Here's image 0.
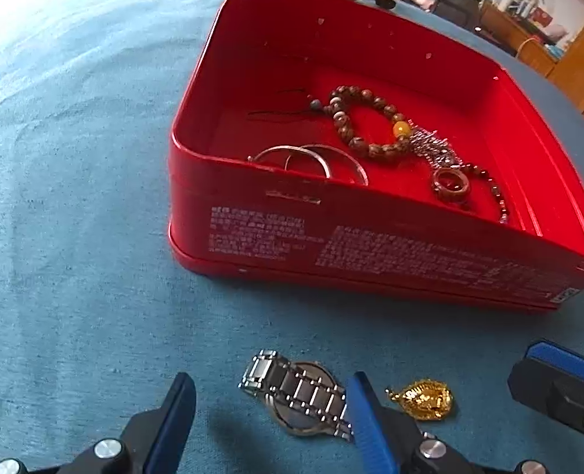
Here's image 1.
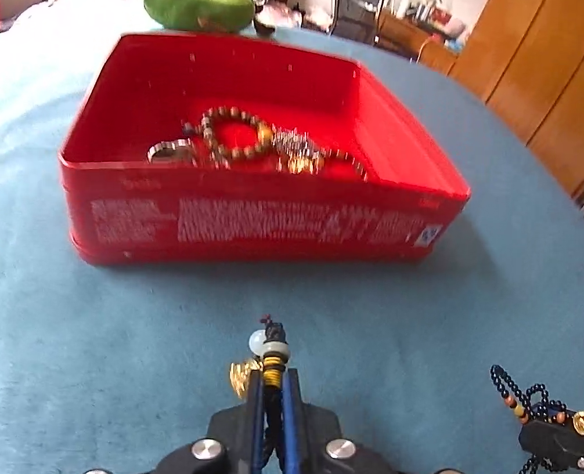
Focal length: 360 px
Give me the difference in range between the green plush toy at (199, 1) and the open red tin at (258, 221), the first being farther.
Roughly 0.260 m.
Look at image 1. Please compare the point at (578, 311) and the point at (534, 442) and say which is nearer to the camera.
The point at (534, 442).
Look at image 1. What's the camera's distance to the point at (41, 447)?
Roughly 0.108 m.
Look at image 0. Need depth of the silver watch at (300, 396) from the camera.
Roughly 0.128 m.
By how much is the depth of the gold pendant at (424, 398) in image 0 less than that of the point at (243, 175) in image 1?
0.024 m.
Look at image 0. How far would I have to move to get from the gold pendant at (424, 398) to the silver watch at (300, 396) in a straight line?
Roughly 0.060 m.
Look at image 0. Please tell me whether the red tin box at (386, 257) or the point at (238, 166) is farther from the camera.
The red tin box at (386, 257).
